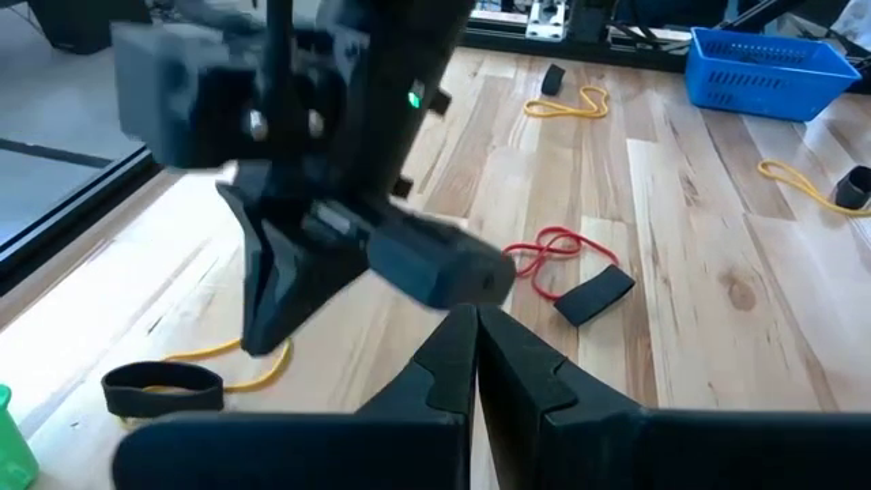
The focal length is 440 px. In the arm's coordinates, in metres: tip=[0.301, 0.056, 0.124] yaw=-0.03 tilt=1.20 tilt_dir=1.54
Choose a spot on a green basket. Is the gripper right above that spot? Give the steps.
Green basket: pixel (25, 470)
Where the gripper would land: below the image
Gap right in the image ~ -0.195 m
Gap up in the image ~ 0.012 m
Image right, in the arm's axes = (cos(yaw), sin(yaw)) = (cos(-0.03), sin(-0.03)) = (1.000, -0.030)
Image up, in the arm's axes = (-sin(yaw), cos(yaw)) = (0.030, 1.000)
Move = gap right * image right + gap up * image up = -0.195 * (1.000, -0.030) + 0.012 * (0.030, 1.000) = (-0.195, 0.018) m
New position = tip + move = (0.301, 0.056) + (-0.195, 0.018) = (0.106, 0.074) m
Distance to move = sqrt((-0.195)**2 + 0.018**2) = 0.196 m
Lined up (within 0.02 m)? 0.196 >= 0.02, so no
